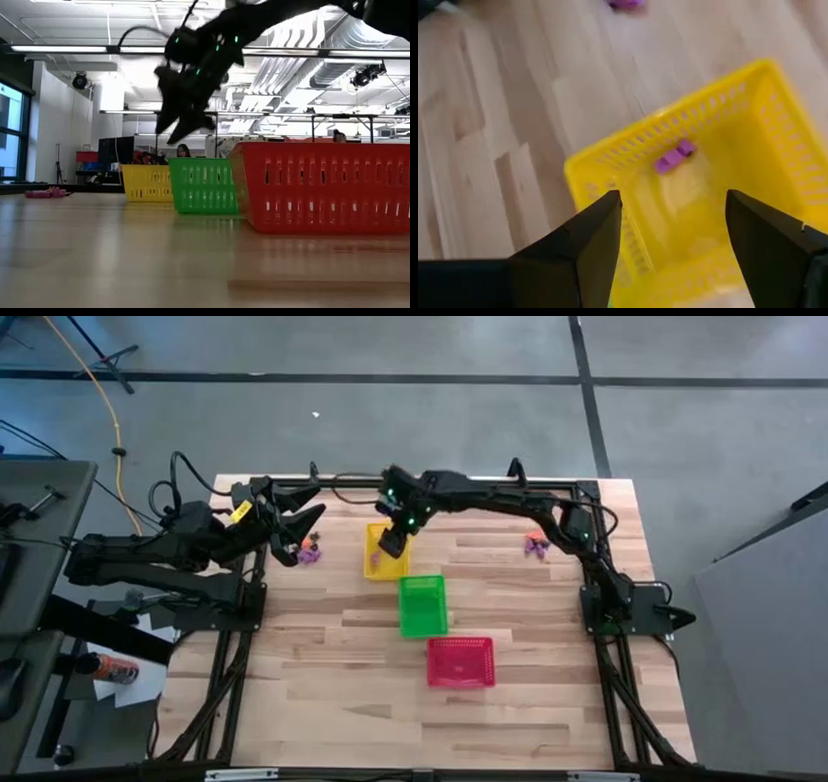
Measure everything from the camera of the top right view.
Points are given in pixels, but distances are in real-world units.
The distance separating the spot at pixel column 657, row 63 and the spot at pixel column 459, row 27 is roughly 0.26 m.
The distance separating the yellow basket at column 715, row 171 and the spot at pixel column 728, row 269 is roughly 0.07 m.
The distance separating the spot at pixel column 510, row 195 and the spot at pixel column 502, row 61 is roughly 0.15 m.
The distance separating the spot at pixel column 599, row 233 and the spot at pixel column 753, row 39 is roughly 0.21 m.
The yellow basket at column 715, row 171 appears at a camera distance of 0.21 m.
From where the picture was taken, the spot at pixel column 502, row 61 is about 0.32 m away.
